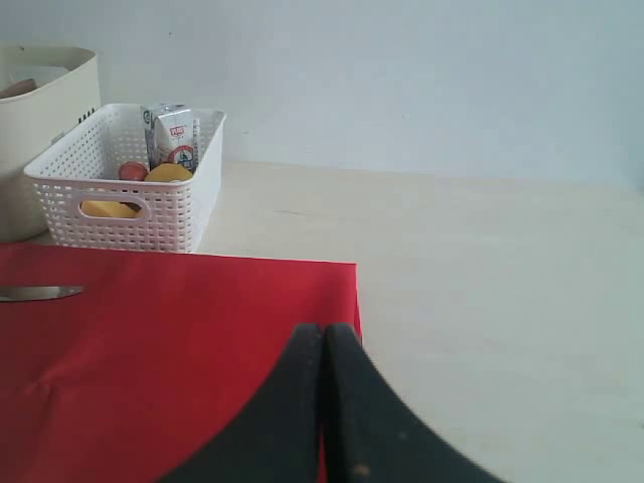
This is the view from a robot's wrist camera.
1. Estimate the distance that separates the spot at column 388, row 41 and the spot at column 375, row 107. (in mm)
Around 83 mm.
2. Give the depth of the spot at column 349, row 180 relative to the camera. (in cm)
Around 66.5 cm.
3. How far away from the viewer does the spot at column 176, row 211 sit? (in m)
Around 0.448 m.
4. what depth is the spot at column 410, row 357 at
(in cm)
Around 38.8 cm.
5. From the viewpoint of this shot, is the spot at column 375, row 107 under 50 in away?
Yes.
